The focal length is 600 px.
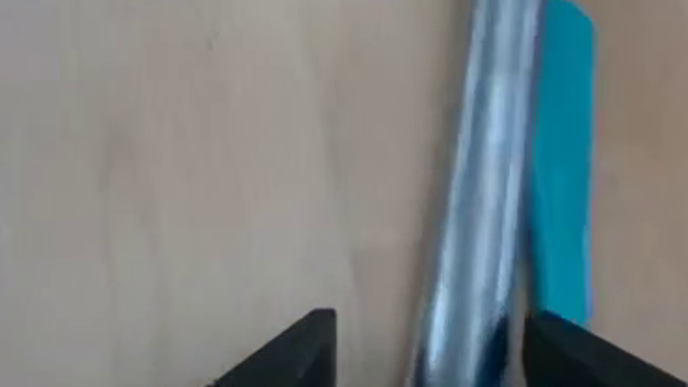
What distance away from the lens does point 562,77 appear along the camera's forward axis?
0.138 m

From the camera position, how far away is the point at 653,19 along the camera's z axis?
0.488ft

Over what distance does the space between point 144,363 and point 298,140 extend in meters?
0.054

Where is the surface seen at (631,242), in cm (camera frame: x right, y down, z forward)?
(6.3, 1.1, 12.8)

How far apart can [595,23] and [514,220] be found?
6.1 centimetres

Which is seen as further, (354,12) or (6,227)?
(354,12)

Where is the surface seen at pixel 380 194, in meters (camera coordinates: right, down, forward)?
(0.008, 0.000, 0.128)

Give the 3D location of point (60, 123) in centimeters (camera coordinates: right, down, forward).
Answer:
(-5.8, -1.4, 12.8)

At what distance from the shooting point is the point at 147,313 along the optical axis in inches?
4.58

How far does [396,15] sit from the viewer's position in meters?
0.143

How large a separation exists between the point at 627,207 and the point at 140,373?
0.352 feet

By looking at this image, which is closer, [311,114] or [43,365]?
[43,365]

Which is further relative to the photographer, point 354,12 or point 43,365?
point 354,12

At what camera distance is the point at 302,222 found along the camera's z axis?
12.5cm

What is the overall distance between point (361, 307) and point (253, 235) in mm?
26

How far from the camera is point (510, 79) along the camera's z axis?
12.9 cm

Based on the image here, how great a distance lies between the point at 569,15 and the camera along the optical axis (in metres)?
0.144

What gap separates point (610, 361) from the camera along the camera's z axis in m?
0.079

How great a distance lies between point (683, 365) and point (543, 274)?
0.116 feet

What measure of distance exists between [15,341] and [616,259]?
0.121 metres

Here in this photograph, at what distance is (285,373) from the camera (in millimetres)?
77
